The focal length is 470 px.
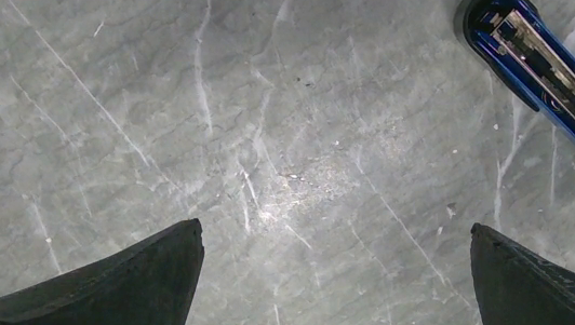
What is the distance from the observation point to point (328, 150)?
22.6cm

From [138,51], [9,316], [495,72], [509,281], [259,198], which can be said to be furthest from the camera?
[259,198]

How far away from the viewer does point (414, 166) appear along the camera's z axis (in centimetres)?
22.7

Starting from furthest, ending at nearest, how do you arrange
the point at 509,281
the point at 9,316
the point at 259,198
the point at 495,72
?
the point at 259,198, the point at 495,72, the point at 509,281, the point at 9,316

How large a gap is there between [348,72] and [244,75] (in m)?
0.046

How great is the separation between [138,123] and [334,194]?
0.319 feet

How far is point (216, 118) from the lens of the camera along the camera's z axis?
22.1cm

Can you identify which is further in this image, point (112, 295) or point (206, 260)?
point (206, 260)

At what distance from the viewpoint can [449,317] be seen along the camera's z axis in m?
0.265

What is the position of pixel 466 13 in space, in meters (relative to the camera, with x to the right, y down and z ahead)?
(0.070, -0.058, 0.175)

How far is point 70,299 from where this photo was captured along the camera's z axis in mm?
90

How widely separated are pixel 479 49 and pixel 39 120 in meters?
0.194

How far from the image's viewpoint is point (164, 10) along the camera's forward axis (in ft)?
0.668

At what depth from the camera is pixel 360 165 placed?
0.228 meters

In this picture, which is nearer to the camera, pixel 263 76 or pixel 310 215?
pixel 263 76

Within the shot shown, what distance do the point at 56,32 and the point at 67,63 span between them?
0.041ft

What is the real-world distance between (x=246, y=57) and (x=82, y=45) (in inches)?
2.69

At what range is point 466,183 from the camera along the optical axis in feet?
0.754

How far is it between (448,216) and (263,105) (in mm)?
112

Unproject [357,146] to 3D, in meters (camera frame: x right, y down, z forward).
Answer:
(0.034, -0.008, 0.224)

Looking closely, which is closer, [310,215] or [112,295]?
[112,295]

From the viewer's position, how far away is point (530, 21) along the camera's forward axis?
0.172 meters

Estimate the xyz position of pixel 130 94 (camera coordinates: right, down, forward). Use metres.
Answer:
(-0.068, -0.030, 0.219)
